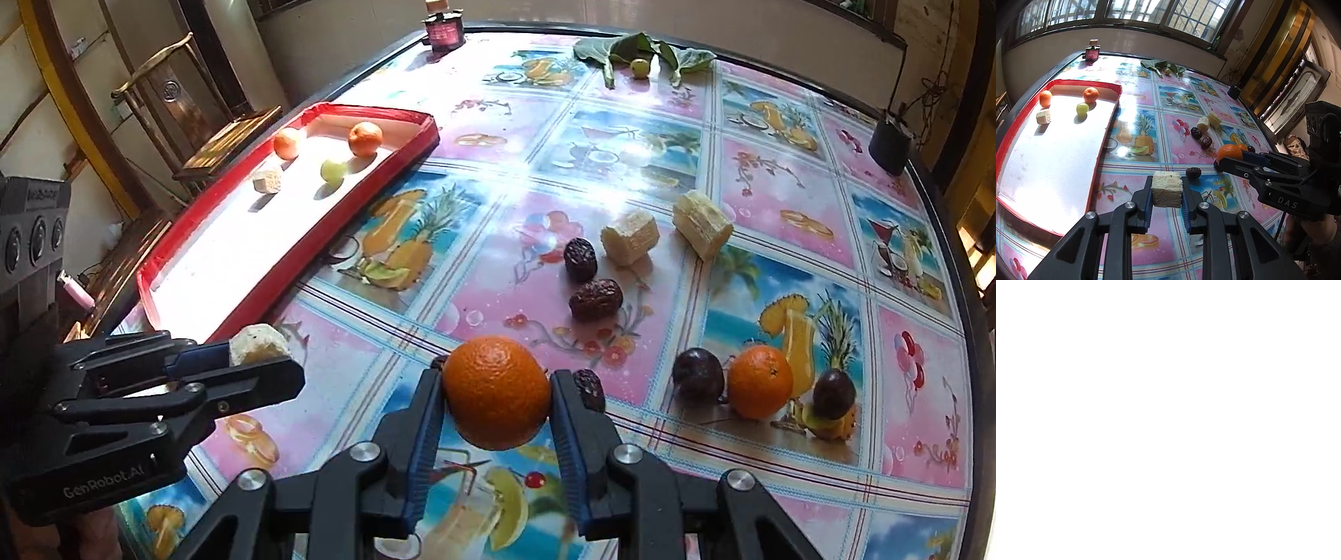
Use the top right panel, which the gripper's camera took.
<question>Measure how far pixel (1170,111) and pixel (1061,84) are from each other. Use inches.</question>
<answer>Approximately 11.4 inches.</answer>
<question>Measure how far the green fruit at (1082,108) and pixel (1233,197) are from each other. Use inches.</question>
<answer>Approximately 13.0 inches.</answer>
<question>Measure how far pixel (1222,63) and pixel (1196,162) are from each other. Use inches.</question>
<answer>Approximately 58.1 inches.</answer>
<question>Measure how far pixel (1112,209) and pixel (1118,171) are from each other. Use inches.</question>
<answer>Approximately 2.2 inches.</answer>
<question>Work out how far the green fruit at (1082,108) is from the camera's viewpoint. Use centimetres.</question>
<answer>Approximately 20.3 centimetres.</answer>
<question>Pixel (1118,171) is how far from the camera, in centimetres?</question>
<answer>Approximately 18.2 centimetres.</answer>
